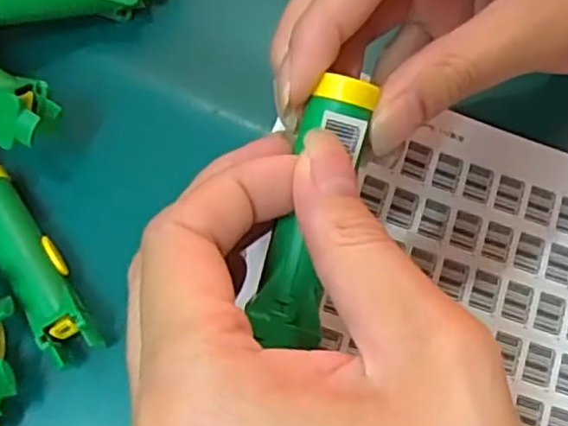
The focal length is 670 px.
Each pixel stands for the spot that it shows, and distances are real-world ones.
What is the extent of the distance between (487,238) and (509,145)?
1.55 inches

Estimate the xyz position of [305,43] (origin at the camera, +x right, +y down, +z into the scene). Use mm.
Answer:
(6, -44, 174)

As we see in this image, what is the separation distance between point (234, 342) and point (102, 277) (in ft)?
0.483

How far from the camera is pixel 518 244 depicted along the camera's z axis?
26.0cm

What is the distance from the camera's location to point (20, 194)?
25.5 cm

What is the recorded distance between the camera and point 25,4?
0.257 meters

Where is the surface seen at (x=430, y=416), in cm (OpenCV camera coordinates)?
(2.7, 3.7, 12.1)

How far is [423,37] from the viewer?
0.707ft

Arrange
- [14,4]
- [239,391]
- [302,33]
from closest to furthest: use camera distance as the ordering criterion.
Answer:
[239,391] → [302,33] → [14,4]

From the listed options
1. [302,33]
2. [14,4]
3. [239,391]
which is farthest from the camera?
[14,4]

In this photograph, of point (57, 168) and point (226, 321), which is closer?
point (226, 321)

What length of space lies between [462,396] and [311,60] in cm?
9.3

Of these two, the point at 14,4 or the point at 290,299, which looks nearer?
the point at 290,299

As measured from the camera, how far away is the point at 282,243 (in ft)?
0.611

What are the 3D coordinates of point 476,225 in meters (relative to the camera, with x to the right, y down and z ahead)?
(0.075, 0.005, 0.260)

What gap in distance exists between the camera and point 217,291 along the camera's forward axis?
0.135 meters

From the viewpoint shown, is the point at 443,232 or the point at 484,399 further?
the point at 443,232

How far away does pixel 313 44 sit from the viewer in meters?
0.174

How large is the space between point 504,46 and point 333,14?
4.9cm

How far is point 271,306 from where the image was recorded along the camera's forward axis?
0.593 ft

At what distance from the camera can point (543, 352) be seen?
251mm

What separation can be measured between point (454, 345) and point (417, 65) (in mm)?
85

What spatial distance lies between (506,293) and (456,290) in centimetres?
1.9
